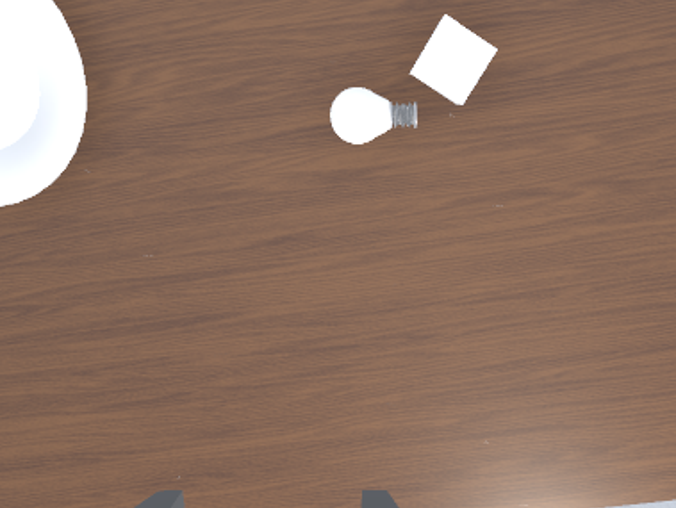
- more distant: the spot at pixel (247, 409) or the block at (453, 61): the spot at pixel (247, 409)
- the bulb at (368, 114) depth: 37 centimetres
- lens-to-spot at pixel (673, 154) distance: 39 centimetres
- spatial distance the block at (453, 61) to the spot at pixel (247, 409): 30 centimetres
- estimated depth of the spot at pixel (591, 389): 44 centimetres
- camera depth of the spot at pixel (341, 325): 44 centimetres
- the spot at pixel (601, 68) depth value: 38 centimetres
